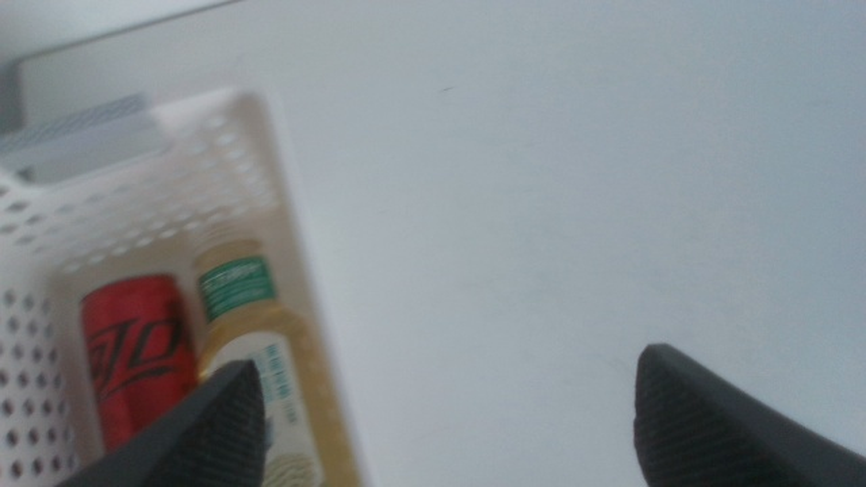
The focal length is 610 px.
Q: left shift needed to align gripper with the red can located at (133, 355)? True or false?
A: True
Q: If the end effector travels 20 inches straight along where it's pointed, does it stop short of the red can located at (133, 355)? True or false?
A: False
